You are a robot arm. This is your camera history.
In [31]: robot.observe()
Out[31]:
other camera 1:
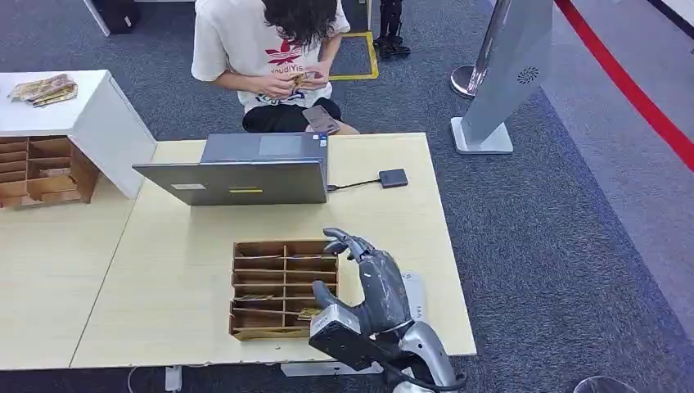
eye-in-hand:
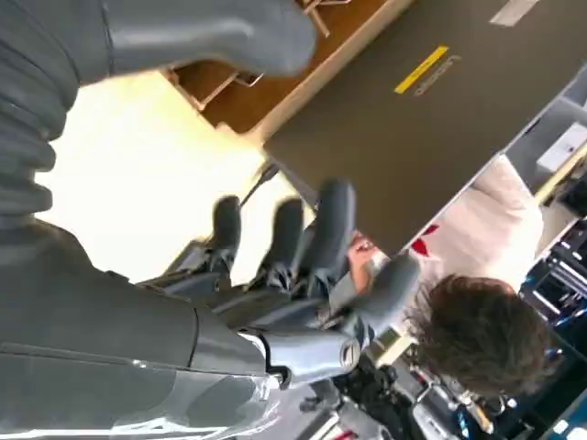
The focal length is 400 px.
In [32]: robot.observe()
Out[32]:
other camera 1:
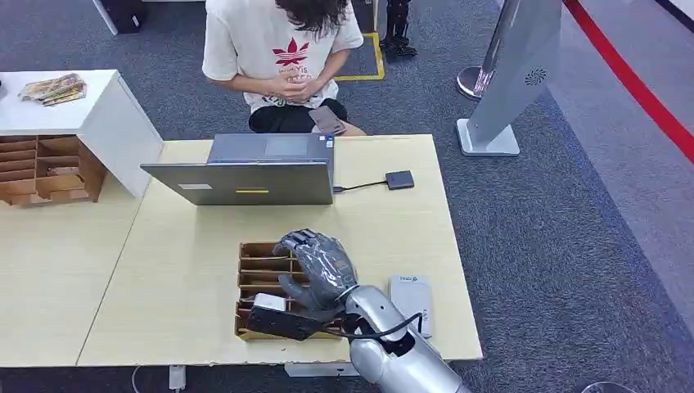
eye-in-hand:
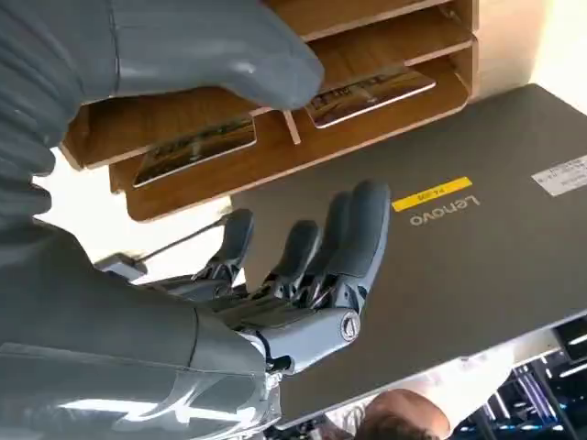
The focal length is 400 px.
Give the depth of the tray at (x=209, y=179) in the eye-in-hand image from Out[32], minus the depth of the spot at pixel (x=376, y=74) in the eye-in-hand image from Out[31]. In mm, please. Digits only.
-236
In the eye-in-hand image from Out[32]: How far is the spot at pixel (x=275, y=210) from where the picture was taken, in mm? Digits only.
368
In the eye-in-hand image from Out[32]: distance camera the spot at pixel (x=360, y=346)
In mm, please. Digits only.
265
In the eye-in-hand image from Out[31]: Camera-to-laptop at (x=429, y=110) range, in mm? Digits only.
380
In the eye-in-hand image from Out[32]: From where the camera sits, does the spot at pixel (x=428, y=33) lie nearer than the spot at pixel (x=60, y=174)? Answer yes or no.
yes
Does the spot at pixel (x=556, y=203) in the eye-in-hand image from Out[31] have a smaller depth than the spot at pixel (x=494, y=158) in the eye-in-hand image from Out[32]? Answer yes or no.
no
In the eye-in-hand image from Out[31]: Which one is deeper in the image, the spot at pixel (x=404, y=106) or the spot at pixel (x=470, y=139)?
spot at pixel (x=404, y=106)
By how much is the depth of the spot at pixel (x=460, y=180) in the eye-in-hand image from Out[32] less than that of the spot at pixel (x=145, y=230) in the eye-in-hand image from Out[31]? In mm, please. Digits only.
135
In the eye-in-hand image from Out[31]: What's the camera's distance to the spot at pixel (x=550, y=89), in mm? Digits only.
324
